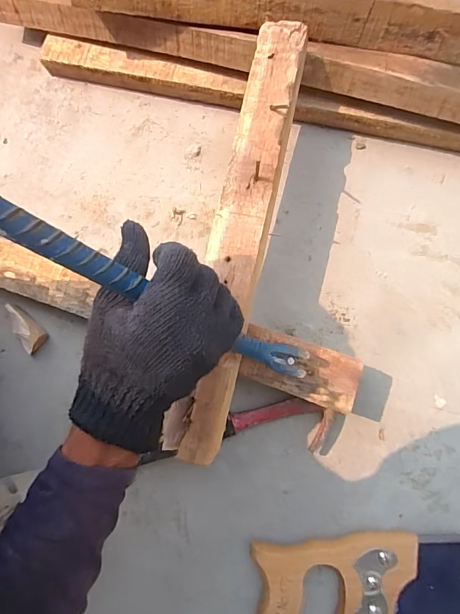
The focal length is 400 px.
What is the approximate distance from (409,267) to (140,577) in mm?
473

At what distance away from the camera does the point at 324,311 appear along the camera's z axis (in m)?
0.491

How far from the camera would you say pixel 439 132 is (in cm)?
47.7

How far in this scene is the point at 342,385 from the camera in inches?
15.83

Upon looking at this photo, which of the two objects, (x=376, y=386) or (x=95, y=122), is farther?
(x=95, y=122)

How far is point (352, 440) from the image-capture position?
471 millimetres

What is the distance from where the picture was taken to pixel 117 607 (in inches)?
18.34

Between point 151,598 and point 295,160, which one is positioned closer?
point 151,598

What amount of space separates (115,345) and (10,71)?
55.5 cm

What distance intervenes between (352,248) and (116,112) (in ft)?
1.246

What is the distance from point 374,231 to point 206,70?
1.007 feet

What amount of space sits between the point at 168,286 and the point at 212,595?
38.0cm

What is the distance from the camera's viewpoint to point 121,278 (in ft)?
0.853

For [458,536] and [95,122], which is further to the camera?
[95,122]

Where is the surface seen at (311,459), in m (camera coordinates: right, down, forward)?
(0.093, 0.168, 0.467)

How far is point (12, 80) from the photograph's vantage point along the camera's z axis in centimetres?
56.8

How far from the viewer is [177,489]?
1.569ft

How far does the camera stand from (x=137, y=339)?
0.840ft

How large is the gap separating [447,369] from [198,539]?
1.129ft

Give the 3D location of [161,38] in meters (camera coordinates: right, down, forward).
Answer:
(-0.088, -0.346, 0.479)

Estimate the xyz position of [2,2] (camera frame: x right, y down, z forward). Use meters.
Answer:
(-0.318, -0.427, 0.520)
